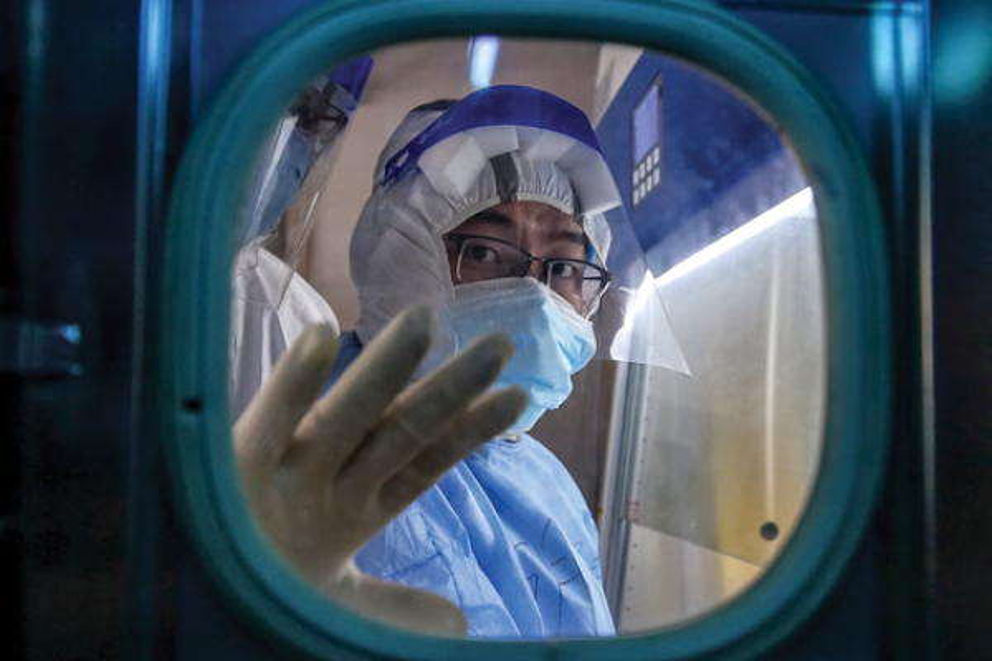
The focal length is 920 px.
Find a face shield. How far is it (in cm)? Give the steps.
Position in the image: (506, 225)
Endpoints: (377, 172), (662, 301)
Span in the image = √((662 - 377)² + (301 - 172)²) = 313 px
Real span ≈ 24.0 cm
Depth = focal length · real span / span in the image = 920 · 24.0 / 313 = 70.5 cm
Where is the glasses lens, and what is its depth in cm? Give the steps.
Position in the image: (490, 260)
Endpoints: (458, 260), (529, 261)
Span in the image = √((529 - 458)² + (261 - 260)²) = 71 px
Real span ≈ 5.4 cm
Depth = focal length · real span / span in the image = 920 · 5.4 / 71 = 70.0 cm
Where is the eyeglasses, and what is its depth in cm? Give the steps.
Position in the image: (519, 263)
Endpoints: (442, 237), (605, 290)
Span in the image = √((605 - 442)² + (290 - 237)²) = 171 px
Real span ≈ 13.4 cm
Depth = focal length · real span / span in the image = 920 · 13.4 / 171 = 72.1 cm
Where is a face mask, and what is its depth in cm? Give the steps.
Position in the image: (529, 336)
Endpoints: (476, 283), (571, 392)
Span in the image = √((571 - 476)² + (392 - 283)²) = 145 px
Real span ≈ 10.5 cm
Depth = focal length · real span / span in the image = 920 · 10.5 / 145 = 66.6 cm
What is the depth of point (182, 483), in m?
0.41
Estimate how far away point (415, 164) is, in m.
0.68
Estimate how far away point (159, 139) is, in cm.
42.4
